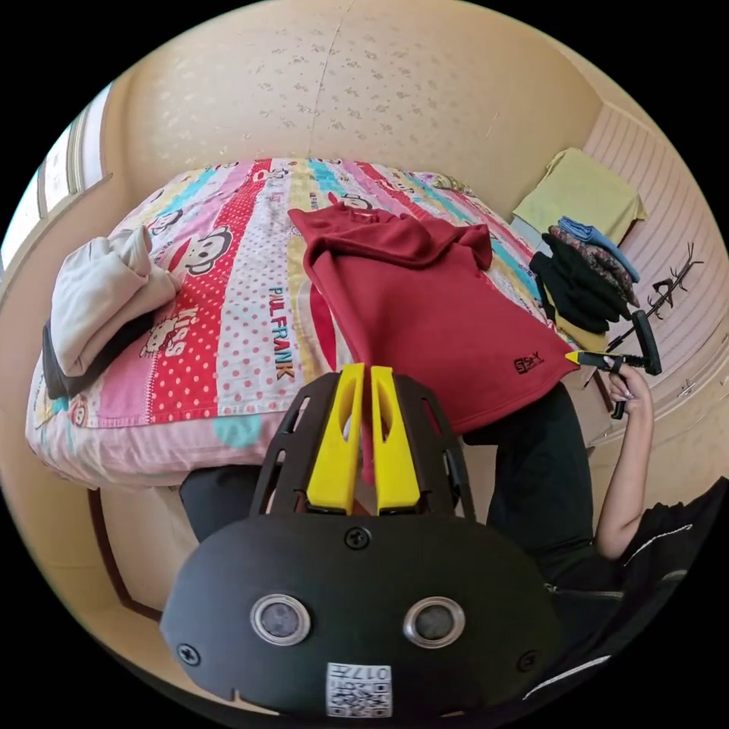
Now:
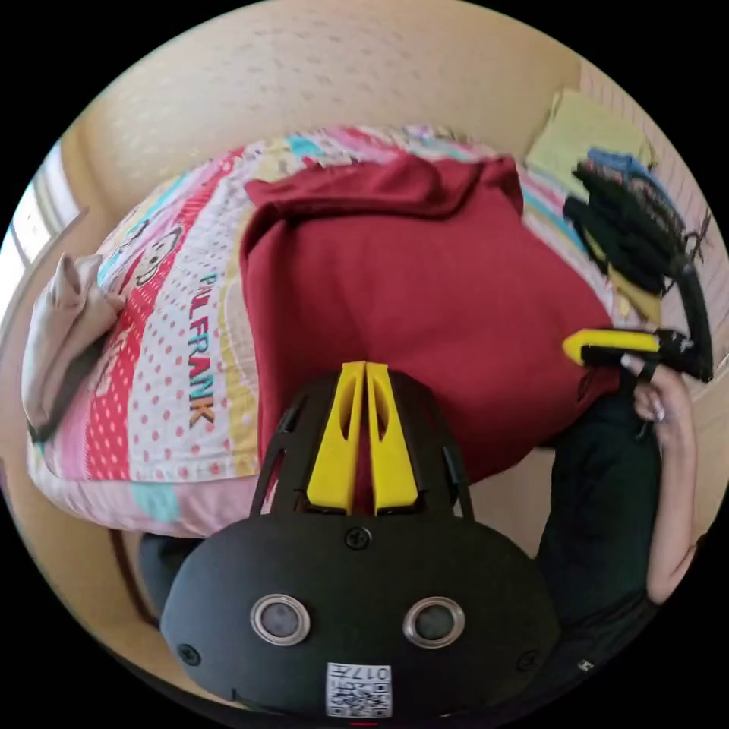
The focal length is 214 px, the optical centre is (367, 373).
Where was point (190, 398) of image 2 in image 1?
[276, 362]
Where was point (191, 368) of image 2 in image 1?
[276, 345]
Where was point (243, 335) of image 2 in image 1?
[310, 331]
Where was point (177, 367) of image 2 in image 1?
[264, 343]
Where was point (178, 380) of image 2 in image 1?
[264, 350]
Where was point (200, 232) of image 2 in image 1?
[252, 245]
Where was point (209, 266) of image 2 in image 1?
[273, 280]
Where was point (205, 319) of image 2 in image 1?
[284, 318]
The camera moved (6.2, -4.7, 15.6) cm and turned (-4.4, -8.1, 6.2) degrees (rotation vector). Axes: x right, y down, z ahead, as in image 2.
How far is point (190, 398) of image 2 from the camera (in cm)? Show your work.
Same point in image 1: (276, 362)
Lens distortion: too large to triangulate
Estimated depth ≈ 14.5 cm
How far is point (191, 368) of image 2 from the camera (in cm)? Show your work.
Same point in image 1: (276, 345)
Lens distortion: too large to triangulate
Estimated depth ≈ 15.5 cm
